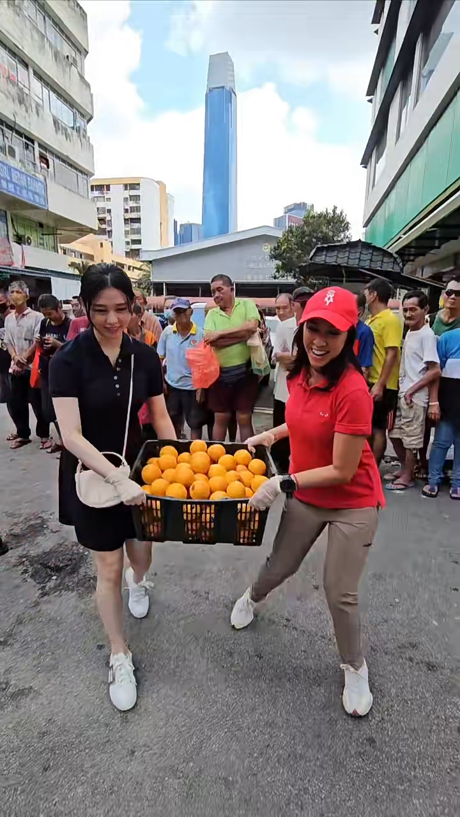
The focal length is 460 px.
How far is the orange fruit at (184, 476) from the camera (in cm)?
200.0
